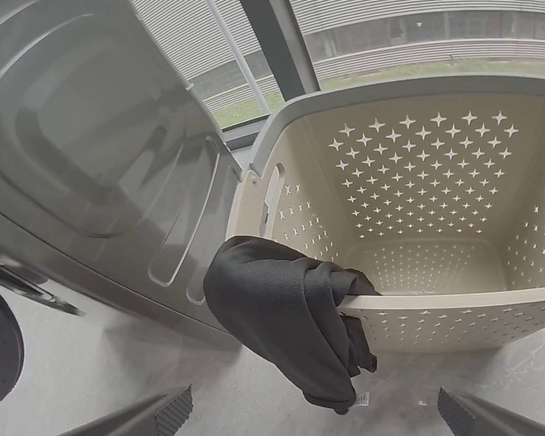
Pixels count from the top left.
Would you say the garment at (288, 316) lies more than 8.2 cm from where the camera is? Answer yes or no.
yes
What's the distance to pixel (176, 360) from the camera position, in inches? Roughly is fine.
23 in from the camera.
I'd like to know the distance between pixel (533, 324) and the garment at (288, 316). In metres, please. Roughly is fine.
~0.26 m
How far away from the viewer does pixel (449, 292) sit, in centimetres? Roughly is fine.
I'd estimate 41 cm.
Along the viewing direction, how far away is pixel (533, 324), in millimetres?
Maybe 181 mm.
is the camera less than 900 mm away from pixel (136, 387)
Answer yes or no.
yes
